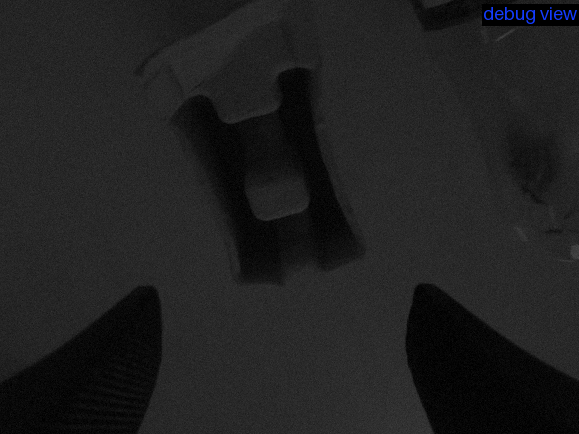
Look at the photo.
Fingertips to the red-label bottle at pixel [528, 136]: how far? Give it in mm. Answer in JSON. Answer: {"value_mm": 182}
